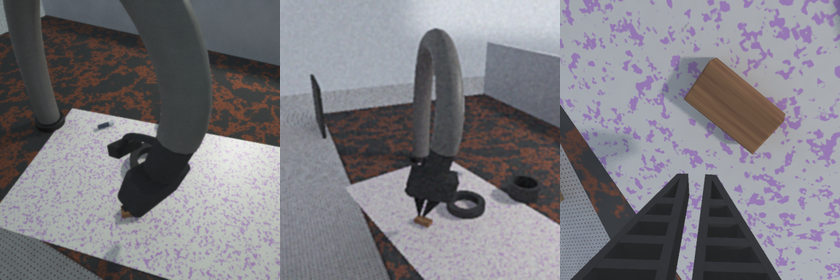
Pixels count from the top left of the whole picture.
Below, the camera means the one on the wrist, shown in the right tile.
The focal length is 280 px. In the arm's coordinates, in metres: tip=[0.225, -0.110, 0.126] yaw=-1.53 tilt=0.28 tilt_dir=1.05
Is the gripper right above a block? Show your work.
Block: pixel (734, 105)
Spot straight below the gripper: (723, 143)
Error right in the image ~ 0.008 m
Error up in the image ~ 0.029 m
Image right, in the arm's axes = (cos(yaw), sin(yaw)) = (cos(-1.53), sin(-1.53)) = (0.041, -0.999)
Image up, in the arm's axes = (-sin(yaw), cos(yaw)) = (0.999, 0.041)
Move = error right * image right + error up * image up = 0.008 * (0.041, -0.999) + 0.029 * (0.999, 0.041) = (0.029, -0.007) m
Target = tip + move = (0.225, -0.110) + (0.029, -0.007) = (0.254, -0.117) m
Distance to move = sqrt(0.029**2 + (-0.007)**2) = 0.030 m
Lined up (within 0.02 m)? 0.030 >= 0.02, so no
